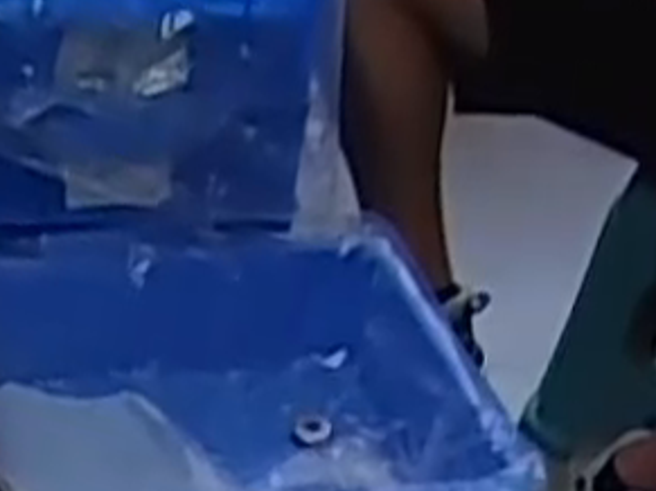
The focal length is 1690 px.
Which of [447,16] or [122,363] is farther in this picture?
[447,16]

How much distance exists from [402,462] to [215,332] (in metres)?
0.178

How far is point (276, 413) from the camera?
1302mm

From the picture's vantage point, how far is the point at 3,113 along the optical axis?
120.1 centimetres

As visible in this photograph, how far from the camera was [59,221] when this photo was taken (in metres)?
1.243

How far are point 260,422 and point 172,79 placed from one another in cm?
27.5

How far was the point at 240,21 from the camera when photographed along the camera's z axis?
1.203 meters

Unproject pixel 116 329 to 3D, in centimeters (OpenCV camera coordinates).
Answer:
(-15.8, 6.3, 125.7)

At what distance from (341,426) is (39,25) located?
1.223ft

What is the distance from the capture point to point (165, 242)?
4.086ft

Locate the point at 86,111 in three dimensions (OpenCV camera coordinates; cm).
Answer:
(-17.3, -9.6, 121.3)

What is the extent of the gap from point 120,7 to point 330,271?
0.257m

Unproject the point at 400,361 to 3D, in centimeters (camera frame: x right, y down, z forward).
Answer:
(5.4, 8.6, 125.8)

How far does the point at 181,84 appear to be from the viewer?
1214mm

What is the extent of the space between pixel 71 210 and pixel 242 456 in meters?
0.221

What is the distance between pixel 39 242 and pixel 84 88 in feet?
0.388

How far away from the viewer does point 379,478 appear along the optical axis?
4.000ft

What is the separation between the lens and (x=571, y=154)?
4.957 feet

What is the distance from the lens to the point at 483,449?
1.120 metres
